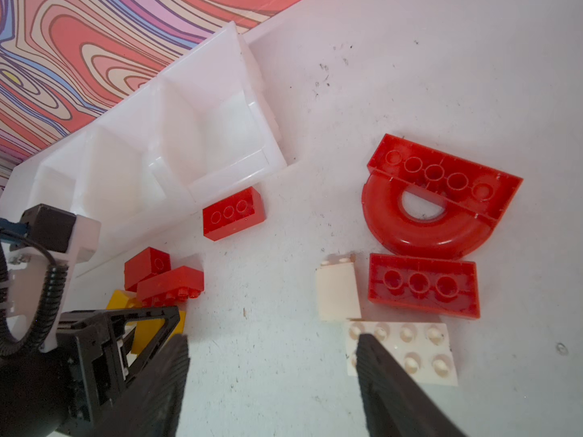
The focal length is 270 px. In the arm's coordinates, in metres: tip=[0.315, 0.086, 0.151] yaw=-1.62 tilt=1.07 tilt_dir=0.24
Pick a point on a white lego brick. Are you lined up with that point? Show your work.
White lego brick: pixel (336, 276)
Where the gripper would land, going straight down: (351, 355)
Gap right in the image: about -0.001 m
Gap up in the image: about 0.051 m
Image right, in the arm's axes = (cos(yaw), sin(yaw)) = (cos(-1.62), sin(-1.62)) = (-0.049, -0.999)
Image up, in the arm's axes = (-sin(yaw), cos(yaw)) = (0.999, -0.049)
Move = gap right * image right + gap up * image up = -0.001 * (-0.049, -0.999) + 0.051 * (0.999, -0.049) = (0.051, -0.001) m
New position = tip + move = (0.315, 0.086) + (0.051, -0.001) = (0.366, 0.085) m
Length of the move = sqrt(0.051^2 + (-0.001)^2) = 0.051 m
Lined up (within 0.02 m)? 0.051 >= 0.02, so no
